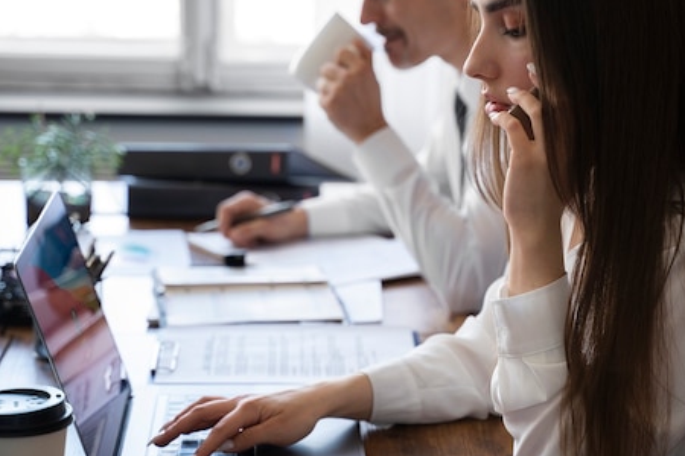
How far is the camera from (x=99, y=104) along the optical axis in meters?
3.65

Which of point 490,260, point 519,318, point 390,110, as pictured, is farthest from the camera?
point 390,110

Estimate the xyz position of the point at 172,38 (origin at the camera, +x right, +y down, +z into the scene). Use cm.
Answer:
(-51, -57, 379)

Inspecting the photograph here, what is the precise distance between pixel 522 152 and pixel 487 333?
1.15 feet

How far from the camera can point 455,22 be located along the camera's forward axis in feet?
6.85

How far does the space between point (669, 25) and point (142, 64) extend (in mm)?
2808

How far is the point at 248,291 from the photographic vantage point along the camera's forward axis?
6.27 feet

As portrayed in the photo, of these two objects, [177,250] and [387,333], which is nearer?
[387,333]

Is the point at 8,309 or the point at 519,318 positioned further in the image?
the point at 8,309

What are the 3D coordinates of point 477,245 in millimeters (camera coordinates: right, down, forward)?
(204, 27, 1895)

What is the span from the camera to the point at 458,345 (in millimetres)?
1487

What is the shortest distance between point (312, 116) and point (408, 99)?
0.88 ft

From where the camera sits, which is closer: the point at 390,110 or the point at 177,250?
the point at 177,250

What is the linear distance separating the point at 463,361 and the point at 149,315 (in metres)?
0.50

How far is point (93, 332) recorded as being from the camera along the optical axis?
136 centimetres

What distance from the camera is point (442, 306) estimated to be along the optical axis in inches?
73.3

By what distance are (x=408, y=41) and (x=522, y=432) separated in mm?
1081

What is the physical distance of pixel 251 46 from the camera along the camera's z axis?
3.79 m

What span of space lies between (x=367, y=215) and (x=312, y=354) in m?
0.71

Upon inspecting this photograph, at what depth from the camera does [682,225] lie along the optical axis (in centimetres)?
115

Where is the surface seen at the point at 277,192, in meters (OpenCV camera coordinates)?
(-0.13, -0.07, 2.43)

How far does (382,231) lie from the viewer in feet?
7.53

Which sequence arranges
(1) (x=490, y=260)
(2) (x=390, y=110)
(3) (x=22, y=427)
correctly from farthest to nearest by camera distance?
(2) (x=390, y=110), (1) (x=490, y=260), (3) (x=22, y=427)
